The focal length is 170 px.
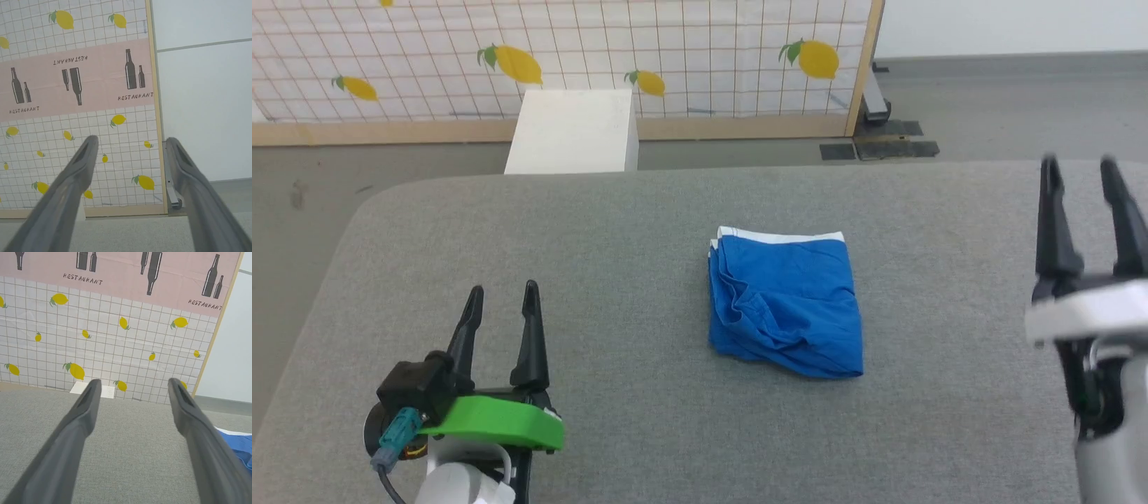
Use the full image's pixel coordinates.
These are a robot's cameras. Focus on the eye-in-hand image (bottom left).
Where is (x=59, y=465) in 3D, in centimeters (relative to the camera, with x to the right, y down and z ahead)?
(-2.4, 3.1, 6.2)

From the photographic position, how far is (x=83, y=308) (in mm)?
793

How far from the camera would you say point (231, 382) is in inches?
46.26

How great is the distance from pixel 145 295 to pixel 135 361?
32.9cm

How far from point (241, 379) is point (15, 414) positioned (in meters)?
1.321

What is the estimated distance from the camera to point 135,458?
283 mm

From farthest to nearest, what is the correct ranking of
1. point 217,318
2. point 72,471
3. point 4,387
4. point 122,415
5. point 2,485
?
point 4,387, point 217,318, point 122,415, point 2,485, point 72,471

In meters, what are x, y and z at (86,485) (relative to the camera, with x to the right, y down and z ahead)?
(-0.054, 0.145, 0.232)

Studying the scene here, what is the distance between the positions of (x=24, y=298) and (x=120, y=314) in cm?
45.4

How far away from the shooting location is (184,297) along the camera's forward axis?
789 millimetres

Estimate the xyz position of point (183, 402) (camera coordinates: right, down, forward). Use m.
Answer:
(0.029, 0.012, 0.085)

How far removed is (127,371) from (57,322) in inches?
16.92

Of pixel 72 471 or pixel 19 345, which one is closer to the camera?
pixel 72 471

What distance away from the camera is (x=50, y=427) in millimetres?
319

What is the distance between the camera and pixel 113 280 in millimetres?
749

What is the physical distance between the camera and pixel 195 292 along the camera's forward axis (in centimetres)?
78.0

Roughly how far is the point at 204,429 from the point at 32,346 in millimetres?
965

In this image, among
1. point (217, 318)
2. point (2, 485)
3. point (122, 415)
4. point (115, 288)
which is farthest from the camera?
point (217, 318)

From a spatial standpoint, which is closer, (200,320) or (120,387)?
(200,320)

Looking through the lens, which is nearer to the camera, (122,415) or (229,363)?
(122,415)

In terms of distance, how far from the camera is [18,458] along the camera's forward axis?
10.02 inches

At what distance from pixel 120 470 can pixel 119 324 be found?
0.701 meters

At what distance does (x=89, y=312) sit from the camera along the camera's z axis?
2.631ft
